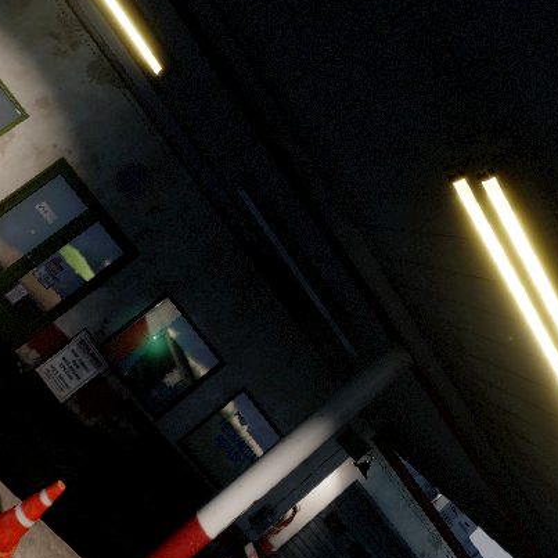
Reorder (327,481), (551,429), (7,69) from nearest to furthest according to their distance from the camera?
(551,429), (7,69), (327,481)

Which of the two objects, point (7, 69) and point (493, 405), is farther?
point (7, 69)

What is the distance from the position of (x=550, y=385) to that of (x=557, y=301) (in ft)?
4.14

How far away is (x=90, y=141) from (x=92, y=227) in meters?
1.36

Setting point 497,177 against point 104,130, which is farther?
point 104,130

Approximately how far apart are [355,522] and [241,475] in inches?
320

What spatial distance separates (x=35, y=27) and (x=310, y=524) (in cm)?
1128

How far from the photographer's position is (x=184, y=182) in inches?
282

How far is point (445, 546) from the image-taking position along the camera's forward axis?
1202cm

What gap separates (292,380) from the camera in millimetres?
8587

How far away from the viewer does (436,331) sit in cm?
421

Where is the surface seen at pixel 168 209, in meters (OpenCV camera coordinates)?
(-1.88, -1.17, 7.16)

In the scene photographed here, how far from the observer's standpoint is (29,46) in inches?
235

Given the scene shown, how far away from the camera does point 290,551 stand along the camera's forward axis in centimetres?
1060

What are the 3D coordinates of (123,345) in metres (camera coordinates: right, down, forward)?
(-2.69, 1.12, 7.35)

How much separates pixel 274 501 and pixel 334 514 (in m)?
2.60

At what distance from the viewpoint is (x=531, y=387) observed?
353 centimetres

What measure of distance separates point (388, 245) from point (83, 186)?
501 cm

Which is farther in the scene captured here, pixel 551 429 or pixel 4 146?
pixel 4 146

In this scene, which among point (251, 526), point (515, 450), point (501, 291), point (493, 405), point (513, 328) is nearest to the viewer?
point (501, 291)

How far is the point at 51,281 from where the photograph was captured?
22.2 ft

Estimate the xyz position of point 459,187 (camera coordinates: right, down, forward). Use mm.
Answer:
(837, -445, 2227)

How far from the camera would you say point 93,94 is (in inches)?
252
